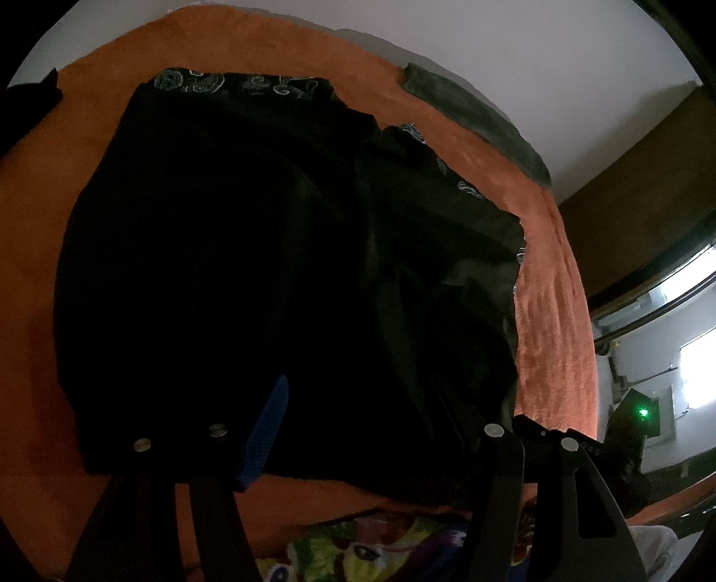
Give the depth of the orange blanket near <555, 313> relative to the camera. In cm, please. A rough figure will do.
41 cm

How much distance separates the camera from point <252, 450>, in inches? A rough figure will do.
3 in

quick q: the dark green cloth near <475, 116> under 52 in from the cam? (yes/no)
Yes

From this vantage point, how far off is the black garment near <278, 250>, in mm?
197 mm

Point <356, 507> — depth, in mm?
172 mm

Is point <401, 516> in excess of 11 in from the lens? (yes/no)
No

